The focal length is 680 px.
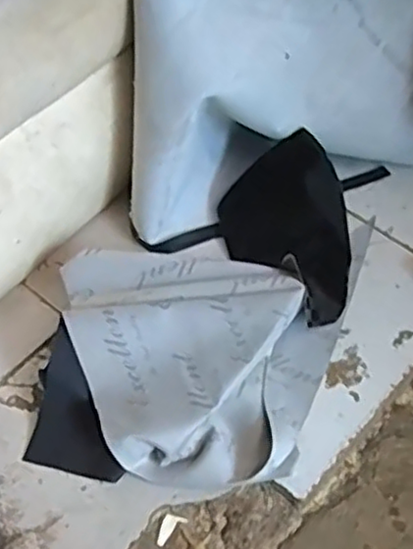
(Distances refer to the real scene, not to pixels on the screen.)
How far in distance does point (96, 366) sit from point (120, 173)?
0.230 meters

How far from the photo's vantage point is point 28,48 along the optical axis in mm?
572

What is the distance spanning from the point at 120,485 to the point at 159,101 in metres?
0.349

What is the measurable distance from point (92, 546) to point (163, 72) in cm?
41.7

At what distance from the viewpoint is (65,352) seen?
24.76 inches

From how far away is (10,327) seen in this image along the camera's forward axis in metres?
0.696

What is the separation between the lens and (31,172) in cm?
64.7

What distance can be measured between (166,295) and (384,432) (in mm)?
244

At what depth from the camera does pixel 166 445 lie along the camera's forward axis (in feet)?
1.920

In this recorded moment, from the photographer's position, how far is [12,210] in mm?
651

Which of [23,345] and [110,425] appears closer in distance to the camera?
[110,425]

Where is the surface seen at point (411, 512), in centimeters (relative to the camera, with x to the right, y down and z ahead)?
(17.9, 20.7, 57.1)

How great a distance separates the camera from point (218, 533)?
0.578m

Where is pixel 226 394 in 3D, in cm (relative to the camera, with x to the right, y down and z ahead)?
(1.8, 10.8, 60.5)

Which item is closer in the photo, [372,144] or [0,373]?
[0,373]

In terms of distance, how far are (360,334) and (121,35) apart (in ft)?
1.183

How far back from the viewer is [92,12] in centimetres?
59.7

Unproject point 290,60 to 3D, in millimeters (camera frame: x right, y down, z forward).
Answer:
(81, -203, 663)

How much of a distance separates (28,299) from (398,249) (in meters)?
0.395

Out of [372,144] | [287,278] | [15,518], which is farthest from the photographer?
[372,144]

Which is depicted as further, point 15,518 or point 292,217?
point 292,217

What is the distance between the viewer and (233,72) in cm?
63.4

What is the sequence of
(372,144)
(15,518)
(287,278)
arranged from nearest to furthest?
(15,518), (287,278), (372,144)
